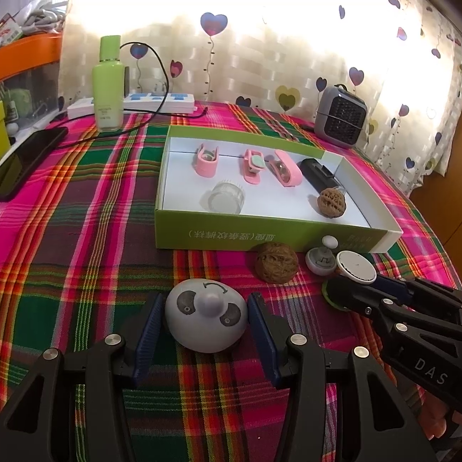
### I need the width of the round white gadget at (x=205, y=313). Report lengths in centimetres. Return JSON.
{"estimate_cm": 4.4}

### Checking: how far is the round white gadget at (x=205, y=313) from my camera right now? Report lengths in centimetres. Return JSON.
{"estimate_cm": 10.4}

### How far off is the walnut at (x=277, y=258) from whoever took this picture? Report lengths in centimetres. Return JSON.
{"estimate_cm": 13.2}

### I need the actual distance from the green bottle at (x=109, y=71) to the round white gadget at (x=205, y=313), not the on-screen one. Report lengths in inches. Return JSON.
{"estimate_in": 12.3}

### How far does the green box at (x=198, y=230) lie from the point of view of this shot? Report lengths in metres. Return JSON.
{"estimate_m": 0.137}

